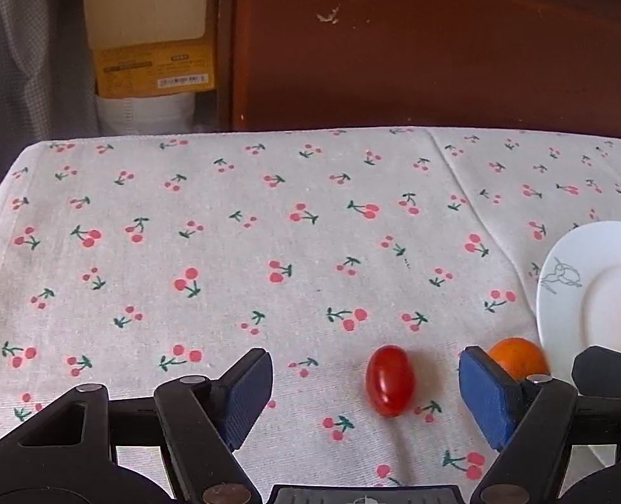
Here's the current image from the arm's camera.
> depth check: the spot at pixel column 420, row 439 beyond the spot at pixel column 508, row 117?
no
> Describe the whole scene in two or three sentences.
A pale cloth printed with red cherries and green leaves covers a table, and a black gripper with blue finger pads extends in from the bottom edge. A glossy red oval fruit lies between the fingers, while a round orange item and part of a white plate are at the right. Behind the table are a reddish-brown wooden surface, a yellow-orange package with a barcode and some grey fabric.
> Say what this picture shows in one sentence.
A robot gripper reaches over a cherry-patterned cloth toward a small, shiny red oval fruit that looks like a cherry tomato, with a round orange item and a white plate to the right.
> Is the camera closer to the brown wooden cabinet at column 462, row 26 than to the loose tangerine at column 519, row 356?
no
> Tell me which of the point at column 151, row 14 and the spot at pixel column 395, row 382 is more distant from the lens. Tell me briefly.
It's the point at column 151, row 14.
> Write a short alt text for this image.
Gripper fingers on either side of a small red fruit on a cherry-print tablecloth.
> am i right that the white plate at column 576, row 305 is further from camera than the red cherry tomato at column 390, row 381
yes
